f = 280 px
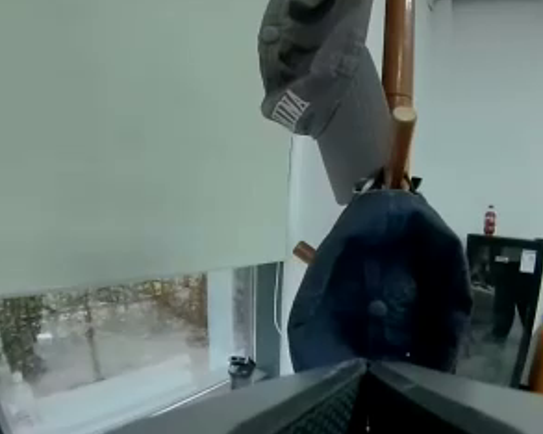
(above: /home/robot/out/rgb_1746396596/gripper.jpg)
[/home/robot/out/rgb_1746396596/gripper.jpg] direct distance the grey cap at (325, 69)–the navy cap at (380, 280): 0.184 metres
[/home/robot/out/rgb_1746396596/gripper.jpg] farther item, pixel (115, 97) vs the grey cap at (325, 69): pixel (115, 97)
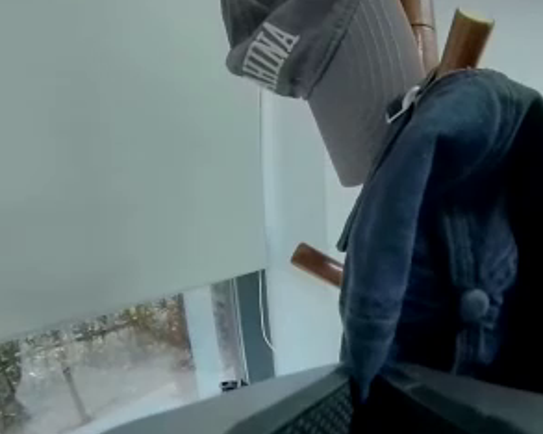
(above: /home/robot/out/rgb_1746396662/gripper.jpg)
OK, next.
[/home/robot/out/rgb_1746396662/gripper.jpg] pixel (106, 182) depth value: 0.537 metres
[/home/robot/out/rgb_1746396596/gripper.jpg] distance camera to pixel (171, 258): 0.693 metres
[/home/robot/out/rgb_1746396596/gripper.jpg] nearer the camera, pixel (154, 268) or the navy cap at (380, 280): the navy cap at (380, 280)
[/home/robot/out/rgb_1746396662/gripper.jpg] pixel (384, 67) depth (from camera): 0.145 metres
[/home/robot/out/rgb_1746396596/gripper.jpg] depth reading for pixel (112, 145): 0.581 metres
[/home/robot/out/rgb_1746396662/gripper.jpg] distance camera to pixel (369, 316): 0.082 metres
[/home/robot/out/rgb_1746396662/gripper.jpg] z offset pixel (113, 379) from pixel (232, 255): 0.172 metres
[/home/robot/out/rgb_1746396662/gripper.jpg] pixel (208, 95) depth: 0.734 metres
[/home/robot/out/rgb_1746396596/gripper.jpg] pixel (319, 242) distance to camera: 0.937 metres
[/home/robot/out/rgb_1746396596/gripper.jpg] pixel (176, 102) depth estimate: 0.672 metres
